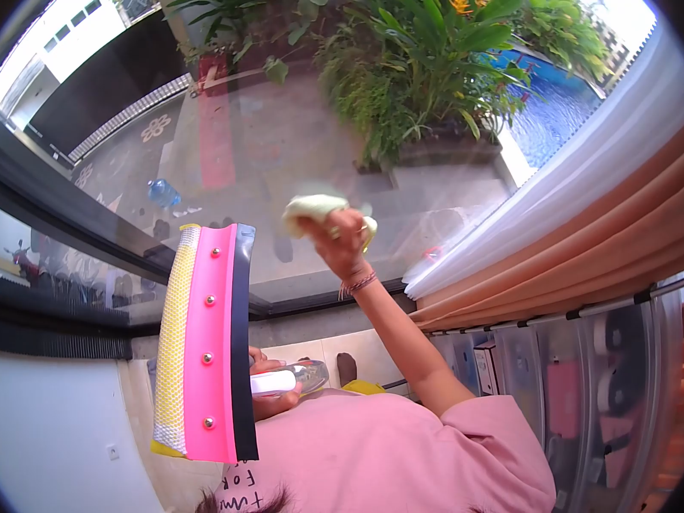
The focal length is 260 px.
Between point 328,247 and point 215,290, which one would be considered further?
point 328,247

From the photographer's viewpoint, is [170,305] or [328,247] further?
[328,247]

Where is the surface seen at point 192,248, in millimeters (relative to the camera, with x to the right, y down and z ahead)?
(-160, -10, 249)

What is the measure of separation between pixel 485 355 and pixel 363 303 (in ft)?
1.911

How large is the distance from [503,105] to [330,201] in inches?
88.44

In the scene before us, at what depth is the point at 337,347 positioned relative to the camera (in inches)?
51.96

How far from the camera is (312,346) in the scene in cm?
130.3

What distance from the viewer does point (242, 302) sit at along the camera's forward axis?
0.762ft

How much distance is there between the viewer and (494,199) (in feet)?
6.745

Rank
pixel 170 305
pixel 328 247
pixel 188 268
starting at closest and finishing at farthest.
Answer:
pixel 170 305
pixel 188 268
pixel 328 247

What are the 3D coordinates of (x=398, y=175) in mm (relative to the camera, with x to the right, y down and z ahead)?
(475, -676, 2098)

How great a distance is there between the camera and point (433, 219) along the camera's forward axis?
5.619 feet

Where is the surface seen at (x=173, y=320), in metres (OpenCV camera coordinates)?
(-0.150, 0.056, 0.196)

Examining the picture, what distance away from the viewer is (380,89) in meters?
1.882

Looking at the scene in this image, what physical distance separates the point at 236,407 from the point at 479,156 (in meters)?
2.401

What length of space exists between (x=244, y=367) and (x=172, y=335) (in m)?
0.071

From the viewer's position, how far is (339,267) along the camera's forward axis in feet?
1.292

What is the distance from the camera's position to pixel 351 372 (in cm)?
122.2

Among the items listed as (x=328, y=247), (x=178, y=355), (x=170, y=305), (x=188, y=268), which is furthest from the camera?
(x=328, y=247)

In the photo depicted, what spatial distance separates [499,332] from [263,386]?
67.3 centimetres

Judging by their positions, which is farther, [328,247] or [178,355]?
[328,247]

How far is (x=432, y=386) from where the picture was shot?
13.37 inches

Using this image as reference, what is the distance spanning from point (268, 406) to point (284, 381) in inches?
3.05
